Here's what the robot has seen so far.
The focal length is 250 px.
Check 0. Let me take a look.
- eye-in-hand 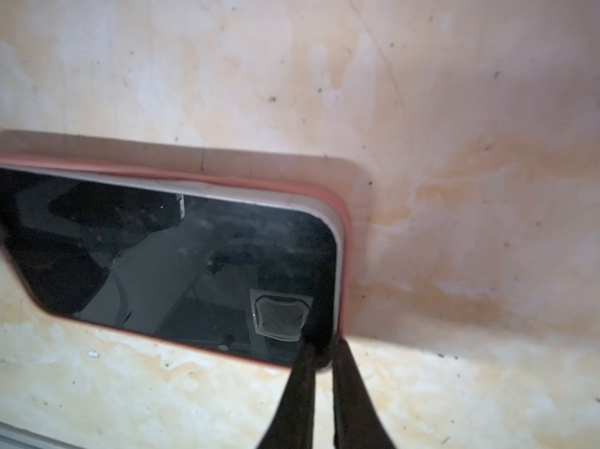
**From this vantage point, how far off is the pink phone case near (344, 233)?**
8.4 cm.

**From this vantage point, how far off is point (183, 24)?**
7.5 cm.

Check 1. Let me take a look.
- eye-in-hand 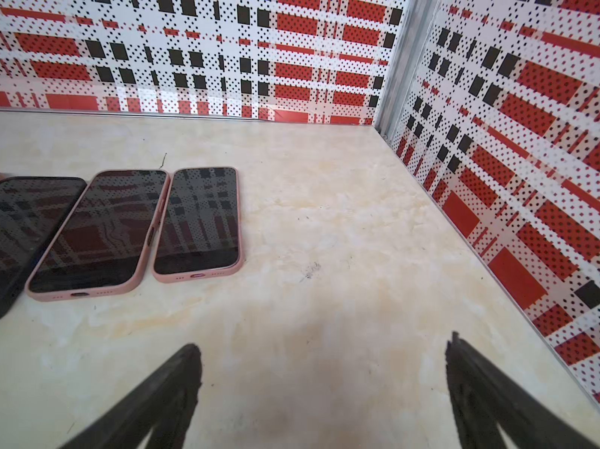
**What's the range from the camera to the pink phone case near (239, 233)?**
25.6 cm.

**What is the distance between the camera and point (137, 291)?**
22.0 cm.

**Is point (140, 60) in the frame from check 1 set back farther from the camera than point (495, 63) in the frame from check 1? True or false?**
True.

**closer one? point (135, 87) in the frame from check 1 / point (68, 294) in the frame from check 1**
Point (68, 294) in the frame from check 1.

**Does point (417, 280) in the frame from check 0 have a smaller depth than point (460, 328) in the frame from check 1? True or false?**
True.

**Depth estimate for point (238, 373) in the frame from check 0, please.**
13.1 cm.

